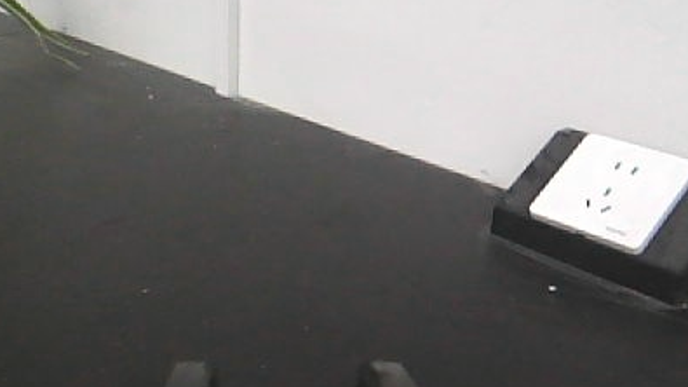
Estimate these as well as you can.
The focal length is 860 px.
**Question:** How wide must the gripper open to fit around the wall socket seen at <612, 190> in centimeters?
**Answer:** The wall socket seen at <612, 190> is roughly 8.6 centimetres across.

